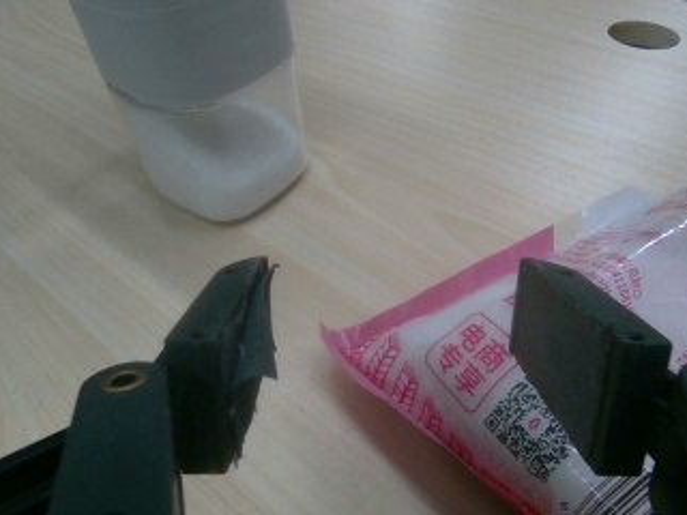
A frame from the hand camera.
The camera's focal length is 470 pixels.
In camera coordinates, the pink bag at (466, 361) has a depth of 13.5 cm.
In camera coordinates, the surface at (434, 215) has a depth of 23.1 cm.
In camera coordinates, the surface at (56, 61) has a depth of 36.6 cm.
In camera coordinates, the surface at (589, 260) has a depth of 15.4 cm.
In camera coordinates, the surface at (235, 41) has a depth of 17.3 cm.
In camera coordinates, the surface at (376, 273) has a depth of 21.0 cm.
